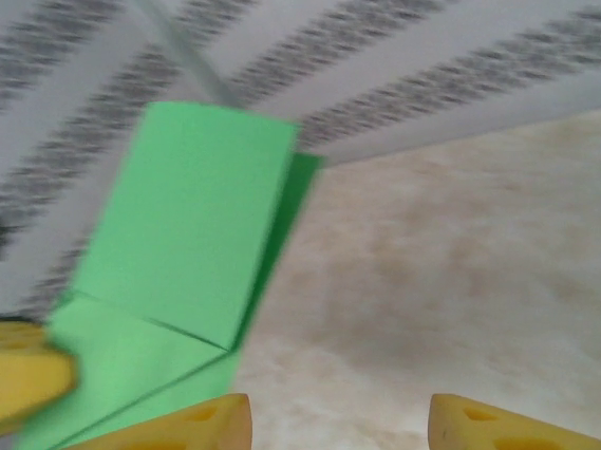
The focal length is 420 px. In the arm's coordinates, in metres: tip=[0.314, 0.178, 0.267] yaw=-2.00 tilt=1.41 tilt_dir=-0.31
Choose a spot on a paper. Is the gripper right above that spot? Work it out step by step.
Paper: pixel (181, 264)
Spot straight below the gripper: below the image
Gap right in the image ≈ -0.074 m
Gap up in the image ≈ 0.092 m
Image right, in the arm's axes = (cos(yaw), sin(yaw)) = (cos(-2.00), sin(-2.00)) = (-0.416, -0.909)
Image up, in the arm's axes = (-sin(yaw), cos(yaw)) = (0.909, -0.416)
Move = gap right × image right + gap up × image up = -0.074 × (-0.416, -0.909) + 0.092 × (0.909, -0.416) = (0.114, 0.029) m
Target = tip + move = (0.314, 0.178) + (0.114, 0.029) = (0.428, 0.207) m
Length of the move = √(0.114² + 0.029²) = 0.118 m
Lined up (within 0.02 m)? 0.118 ≥ 0.02, so no
